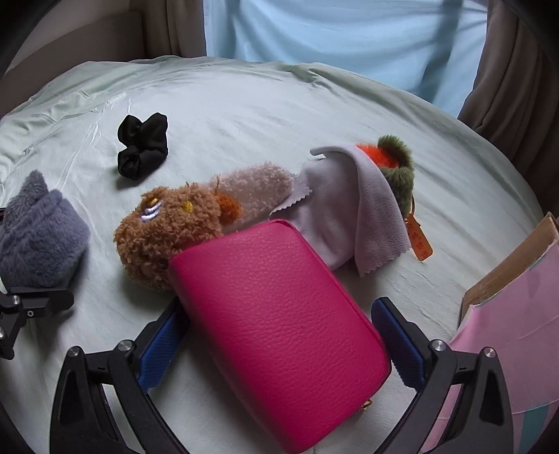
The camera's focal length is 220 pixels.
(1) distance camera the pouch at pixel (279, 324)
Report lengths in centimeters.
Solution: 7.2 centimeters
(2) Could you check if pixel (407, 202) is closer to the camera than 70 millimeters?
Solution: no
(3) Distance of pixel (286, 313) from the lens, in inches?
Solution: 3.0 inches
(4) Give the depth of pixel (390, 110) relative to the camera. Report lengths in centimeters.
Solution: 33.7 centimeters
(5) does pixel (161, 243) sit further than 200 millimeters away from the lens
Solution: no
